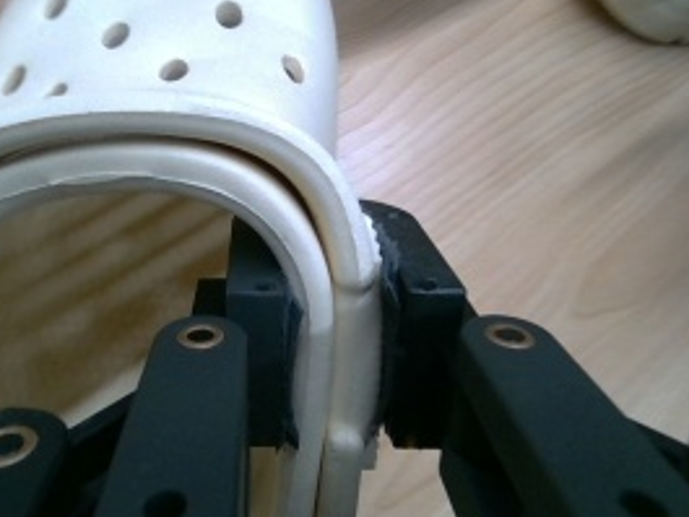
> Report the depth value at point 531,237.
Maybe 237 millimeters.
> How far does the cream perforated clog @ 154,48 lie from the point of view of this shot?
It's 98 millimeters away.
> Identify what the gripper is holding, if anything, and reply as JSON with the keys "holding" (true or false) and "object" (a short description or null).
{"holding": true, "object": "white or cream clog-style shoe"}
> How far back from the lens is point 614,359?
About 229 millimeters from the camera.
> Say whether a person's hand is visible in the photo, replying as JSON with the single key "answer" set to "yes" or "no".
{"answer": "no"}
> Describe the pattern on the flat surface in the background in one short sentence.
The surface has a light brown wood-grain pattern.
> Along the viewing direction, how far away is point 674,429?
Its depth is about 227 millimeters.
